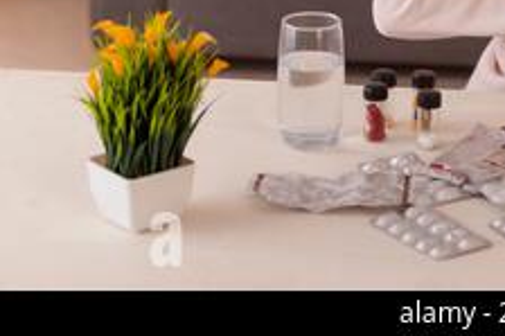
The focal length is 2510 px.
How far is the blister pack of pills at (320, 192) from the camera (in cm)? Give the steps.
Edge pixels: (252, 193), (404, 192)
Physical span ≈ 13.9 cm
Span in the image = √((404 − 252)² + (193 − 192)²) = 152 px
Distance from the camera = focal length × physical span ÷ span in the image = 2510 × 13.9 ÷ 152 = 229.5 cm
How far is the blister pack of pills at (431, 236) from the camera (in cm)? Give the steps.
Edge pixels: (372, 220), (490, 245)
Physical span ≈ 10.7 cm
Span in the image = √((490 − 372)² + (245 − 220)²) = 121 px
Distance from the camera = focal length × physical span ÷ span in the image = 2510 × 10.7 ÷ 121 = 222.0 cm
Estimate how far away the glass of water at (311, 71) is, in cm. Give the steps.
Edge pixels: (311, 10), (311, 149)
Physical span ≈ 13.4 cm
Span in the image = 149 − 10 = 139 px
Distance from the camera = focal length × physical span ÷ span in the image = 2510 × 13.4 ÷ 139 = 242.0 cm
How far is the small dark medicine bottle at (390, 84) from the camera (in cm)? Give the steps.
Edge pixels: (373, 69), (395, 126)
Physical span ≈ 6.0 cm
Span in the image = √((395 − 373)² + (126 − 69)²) = 61 px
Distance from the camera = focal length × physical span ÷ span in the image = 2510 × 6.0 ÷ 61 = 246.9 cm
